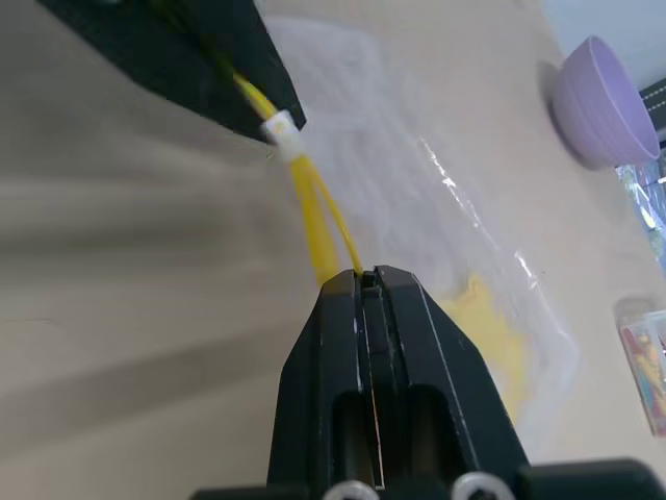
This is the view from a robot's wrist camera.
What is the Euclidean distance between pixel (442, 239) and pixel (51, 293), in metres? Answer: 0.169 m.
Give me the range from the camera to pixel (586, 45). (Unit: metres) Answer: 0.398 m.
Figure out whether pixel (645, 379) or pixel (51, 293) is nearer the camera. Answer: Pixel (51, 293).
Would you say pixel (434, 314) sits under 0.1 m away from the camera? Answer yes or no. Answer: Yes.
